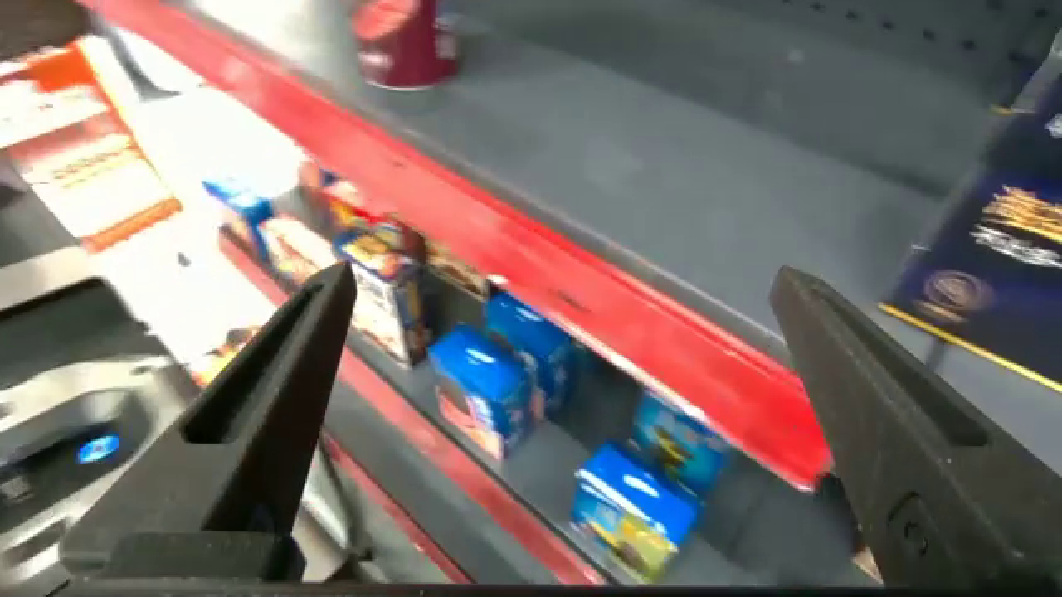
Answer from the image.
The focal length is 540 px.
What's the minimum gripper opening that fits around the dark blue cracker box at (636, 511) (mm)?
roughly 99 mm
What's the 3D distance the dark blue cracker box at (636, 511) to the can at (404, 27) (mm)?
roughly 393 mm
